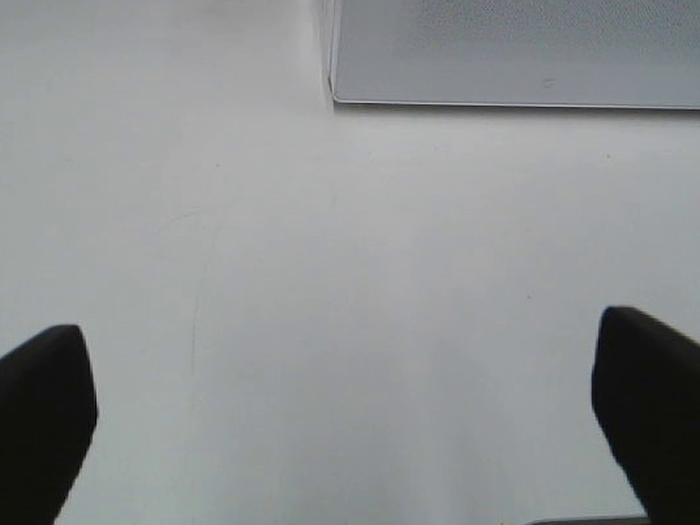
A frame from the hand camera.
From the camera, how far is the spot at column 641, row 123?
22 inches
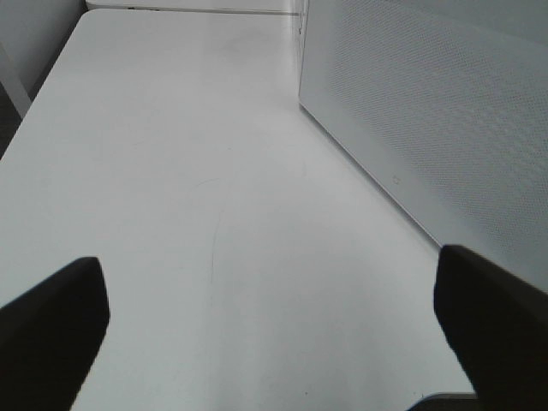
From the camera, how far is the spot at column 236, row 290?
14 inches
